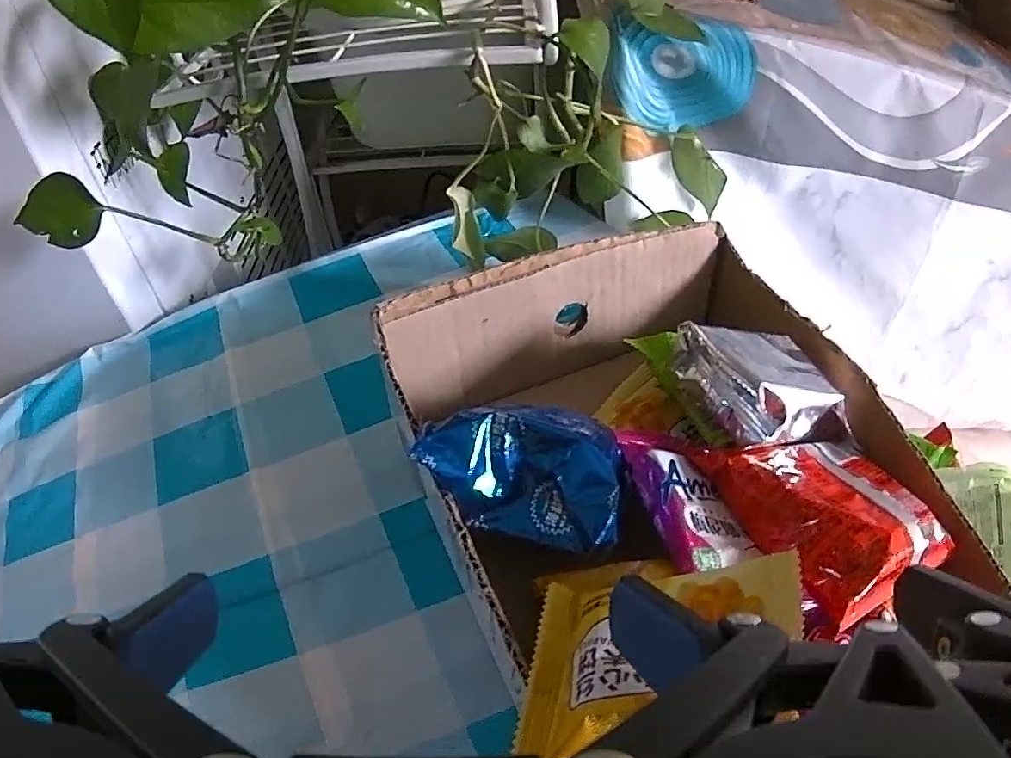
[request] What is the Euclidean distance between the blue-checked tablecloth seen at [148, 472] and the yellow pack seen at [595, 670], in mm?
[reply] 278 mm.
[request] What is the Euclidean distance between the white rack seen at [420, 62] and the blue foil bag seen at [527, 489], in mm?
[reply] 225 mm.
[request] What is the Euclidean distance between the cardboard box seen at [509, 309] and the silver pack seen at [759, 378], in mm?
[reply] 115 mm.
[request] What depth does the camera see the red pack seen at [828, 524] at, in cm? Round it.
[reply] 19 cm.
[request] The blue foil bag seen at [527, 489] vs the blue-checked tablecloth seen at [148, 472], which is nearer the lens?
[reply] The blue foil bag.
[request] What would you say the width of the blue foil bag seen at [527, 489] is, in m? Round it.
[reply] 0.05 m.
